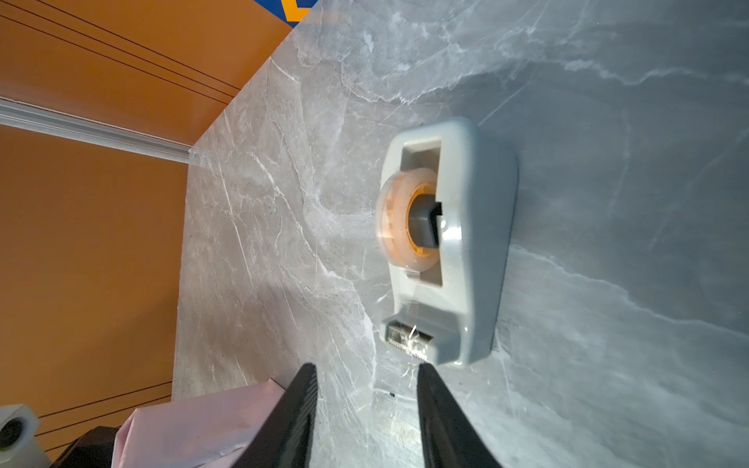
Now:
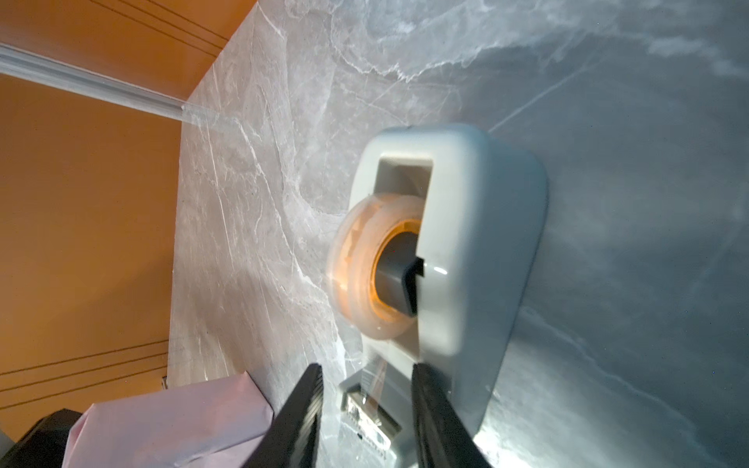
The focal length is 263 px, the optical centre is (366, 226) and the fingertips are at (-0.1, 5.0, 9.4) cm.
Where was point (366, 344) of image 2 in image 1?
[398, 295]
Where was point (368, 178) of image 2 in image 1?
[395, 161]
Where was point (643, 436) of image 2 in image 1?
[598, 308]
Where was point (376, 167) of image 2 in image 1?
[400, 153]
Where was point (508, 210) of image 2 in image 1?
[491, 168]
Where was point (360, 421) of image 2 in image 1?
[401, 341]
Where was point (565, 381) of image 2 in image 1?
[546, 288]
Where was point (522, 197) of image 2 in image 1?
[500, 162]
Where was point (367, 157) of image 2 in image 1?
[393, 148]
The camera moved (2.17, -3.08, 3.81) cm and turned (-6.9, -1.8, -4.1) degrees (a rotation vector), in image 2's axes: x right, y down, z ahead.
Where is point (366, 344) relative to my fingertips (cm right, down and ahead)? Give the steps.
Match in image 1: (398, 295)
Lens distortion: small
Without the rotation = (398, 295) rotated by (6.9, 1.8, 4.1) degrees = (402, 265)
Disparity in y = 265 - 344 = -79 px
Pixels from centre = 265 - 226 = 39 px
Depth = (focal length * move down - pixels from centre * move ahead) / disparity = (263 * (-3.08) - 39 * 3.81) / (-79) = (-810.04 - 148.59) / (-79) = -958.63 / (-79) = 12.1 cm
Right of the camera: about 0.0 cm
Down from the camera: about 5.1 cm
Offset = (right, down, depth) - fingertips = (0.0, 5.1, 12.1) - (-0.1, 5.0, 9.4) = (0.1, 0.1, 2.7) cm
Is that point where the fingertips would close? no
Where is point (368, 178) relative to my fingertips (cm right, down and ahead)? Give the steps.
Match in image 1: (395, 161)
Lens distortion: small
Without the rotation = (395, 161) rotated by (6.9, 1.8, 4.1) degrees = (411, 129)
Disparity in y = 129 - 178 = -49 px
Pixels from centre = 129 - 226 = -97 px
Depth = (focal length * move down - pixels from centre * move ahead) / disparity = (263 * (-3.08) - (-97) * 3.81) / (-49) = (-810.04 - (-369.57)) / (-49) = -440.47 / (-49) = 9.0 cm
Right of the camera = (x - centre x) * depth / focal length = (368 - 366) * 9.0 / 263 = 0.1 cm
Down from the camera = (y - centre y) * depth / focal length = (178 - 226) * 9.0 / 263 = -1.6 cm
Offset = (right, down, depth) - fingertips = (0.1, -1.6, 9.0) - (-0.1, 5.0, 9.4) = (0.2, -6.6, -0.4) cm
Is that point where the fingertips would close? no
